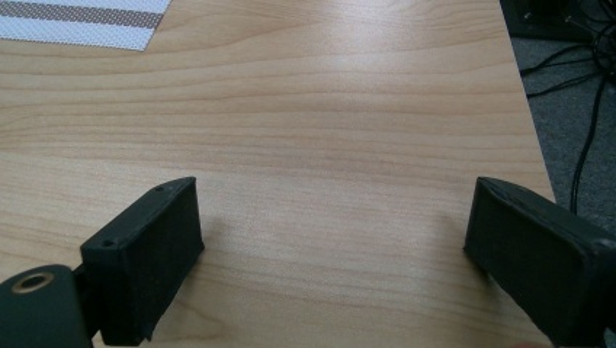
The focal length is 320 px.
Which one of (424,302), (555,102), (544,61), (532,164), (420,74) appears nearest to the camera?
(424,302)

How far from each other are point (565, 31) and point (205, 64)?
1495 mm

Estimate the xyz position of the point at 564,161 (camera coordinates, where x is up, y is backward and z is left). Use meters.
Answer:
(0.040, -0.937, -0.773)

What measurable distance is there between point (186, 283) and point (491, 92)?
137 mm

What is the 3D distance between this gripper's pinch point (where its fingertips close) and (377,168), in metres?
0.02

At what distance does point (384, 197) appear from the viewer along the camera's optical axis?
109mm

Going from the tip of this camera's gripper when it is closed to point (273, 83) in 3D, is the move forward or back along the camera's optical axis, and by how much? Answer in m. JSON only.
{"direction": "forward", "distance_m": 0.020}

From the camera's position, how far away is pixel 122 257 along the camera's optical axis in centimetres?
6.0

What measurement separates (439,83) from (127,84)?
0.13m

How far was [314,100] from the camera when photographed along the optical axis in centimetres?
12.8

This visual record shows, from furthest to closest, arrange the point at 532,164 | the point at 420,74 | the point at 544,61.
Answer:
the point at 544,61 > the point at 420,74 > the point at 532,164

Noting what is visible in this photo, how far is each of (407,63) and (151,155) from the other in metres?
0.11

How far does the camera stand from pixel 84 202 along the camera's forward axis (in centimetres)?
10.8

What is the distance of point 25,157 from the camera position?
0.380 feet

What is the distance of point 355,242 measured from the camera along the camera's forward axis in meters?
0.10

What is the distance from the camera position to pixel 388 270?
0.320 ft

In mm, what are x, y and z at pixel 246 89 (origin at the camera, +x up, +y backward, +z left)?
(36, -131, 25)

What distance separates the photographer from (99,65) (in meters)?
0.14

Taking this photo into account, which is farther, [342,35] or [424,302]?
[342,35]

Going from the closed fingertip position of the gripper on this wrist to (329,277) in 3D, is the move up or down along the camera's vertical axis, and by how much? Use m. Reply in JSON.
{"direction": "down", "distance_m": 0.023}

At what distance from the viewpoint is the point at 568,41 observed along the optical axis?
1157mm

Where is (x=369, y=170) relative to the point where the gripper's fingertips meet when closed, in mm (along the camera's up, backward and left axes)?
(10, -1, -14)

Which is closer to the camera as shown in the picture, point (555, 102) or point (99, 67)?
point (99, 67)

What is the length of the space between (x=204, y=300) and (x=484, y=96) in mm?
130

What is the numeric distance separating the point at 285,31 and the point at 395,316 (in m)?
0.13

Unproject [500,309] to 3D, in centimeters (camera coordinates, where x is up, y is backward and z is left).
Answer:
(-4.0, -9.2, -5.7)
